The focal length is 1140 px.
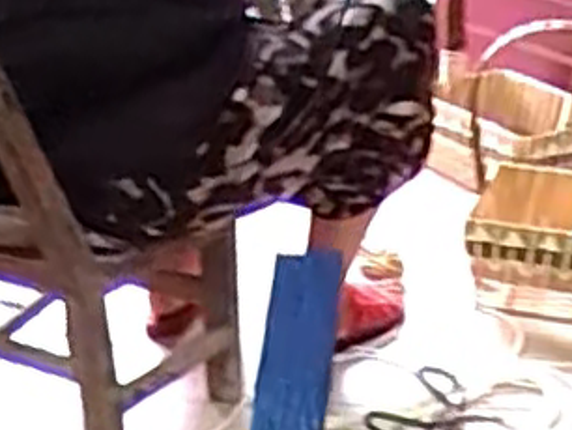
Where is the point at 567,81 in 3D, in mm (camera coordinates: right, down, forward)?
(508, -241, 2115)

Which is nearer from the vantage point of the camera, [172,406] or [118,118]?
[118,118]

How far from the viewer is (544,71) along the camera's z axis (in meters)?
2.10

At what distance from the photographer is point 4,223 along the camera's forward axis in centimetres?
122.8

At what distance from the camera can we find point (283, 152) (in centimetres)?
130.9

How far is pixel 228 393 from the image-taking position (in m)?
1.54

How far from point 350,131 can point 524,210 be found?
453 mm

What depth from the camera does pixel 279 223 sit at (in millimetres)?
1427

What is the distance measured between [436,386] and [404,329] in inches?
7.31

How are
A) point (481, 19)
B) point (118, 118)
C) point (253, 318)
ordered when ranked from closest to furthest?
1. point (118, 118)
2. point (253, 318)
3. point (481, 19)

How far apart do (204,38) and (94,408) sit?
0.44 m

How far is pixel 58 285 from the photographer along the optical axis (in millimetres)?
1240

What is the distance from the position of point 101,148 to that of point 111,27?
131mm

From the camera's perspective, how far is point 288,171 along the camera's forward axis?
1340 millimetres

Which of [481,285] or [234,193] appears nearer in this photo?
[234,193]

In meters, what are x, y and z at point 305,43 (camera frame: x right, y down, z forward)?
(0.022, -0.201, 1.358)

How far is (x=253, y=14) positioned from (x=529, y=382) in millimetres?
605

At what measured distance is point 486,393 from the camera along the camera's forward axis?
1.50 meters

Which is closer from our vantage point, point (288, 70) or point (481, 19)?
point (288, 70)

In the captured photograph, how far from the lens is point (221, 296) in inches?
59.01

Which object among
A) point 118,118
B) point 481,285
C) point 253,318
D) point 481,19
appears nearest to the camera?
point 118,118

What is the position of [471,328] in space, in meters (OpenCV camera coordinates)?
(0.274, 0.168, 1.697)

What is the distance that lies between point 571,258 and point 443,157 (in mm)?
525
